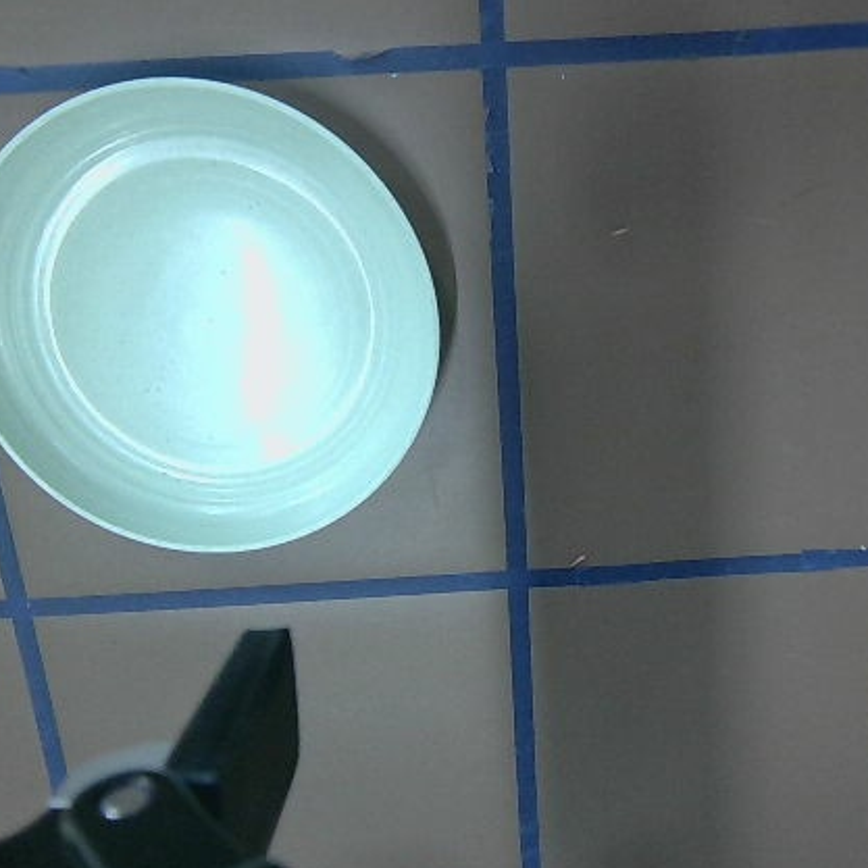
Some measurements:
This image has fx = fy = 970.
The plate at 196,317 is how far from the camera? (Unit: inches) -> The plate at 196,317 appears at a camera distance of 16.5 inches.
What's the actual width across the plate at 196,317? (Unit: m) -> The breadth of the plate at 196,317 is about 0.199 metres.
